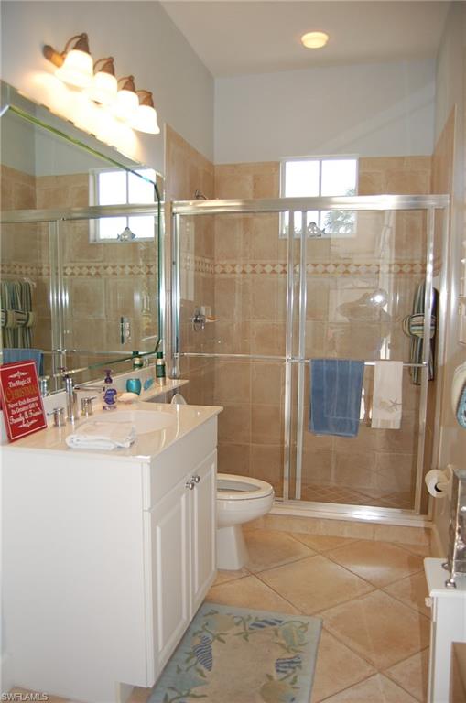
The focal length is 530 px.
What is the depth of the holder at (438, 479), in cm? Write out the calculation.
Opposite edges: (438, 468), (438, 498)
True size ≈ 13.0 cm
Size in the image = 498 − 468 = 30 px
Distance from the camera = focal length × true size ÷ size in the image = 530 × 13.0 ÷ 30 = 229.7 cm
